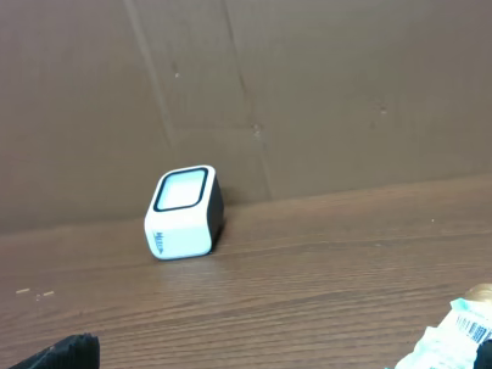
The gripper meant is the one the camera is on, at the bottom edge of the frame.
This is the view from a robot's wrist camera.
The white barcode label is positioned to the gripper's right.
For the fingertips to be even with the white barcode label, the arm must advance 0.121 m.
